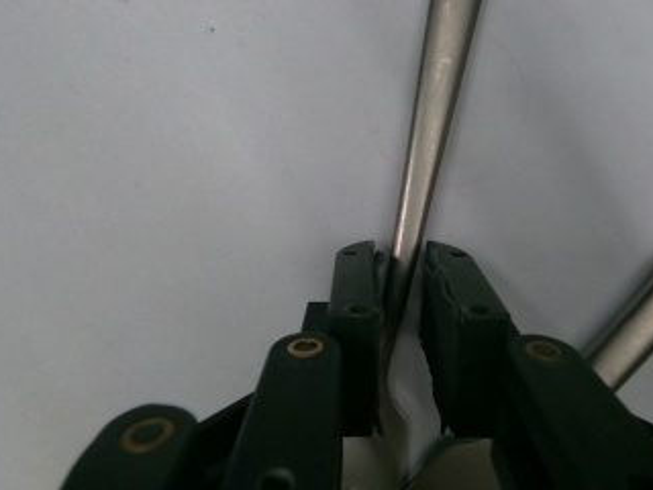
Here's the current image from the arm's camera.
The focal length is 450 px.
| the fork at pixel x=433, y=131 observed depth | 0.105 metres |
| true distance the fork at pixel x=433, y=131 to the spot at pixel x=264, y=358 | 0.069 metres |
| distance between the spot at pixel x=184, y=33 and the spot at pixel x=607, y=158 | 0.106 metres |
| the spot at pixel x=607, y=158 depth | 0.102 metres |
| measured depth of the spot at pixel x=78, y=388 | 0.115 metres |
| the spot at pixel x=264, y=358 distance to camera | 0.111 metres |
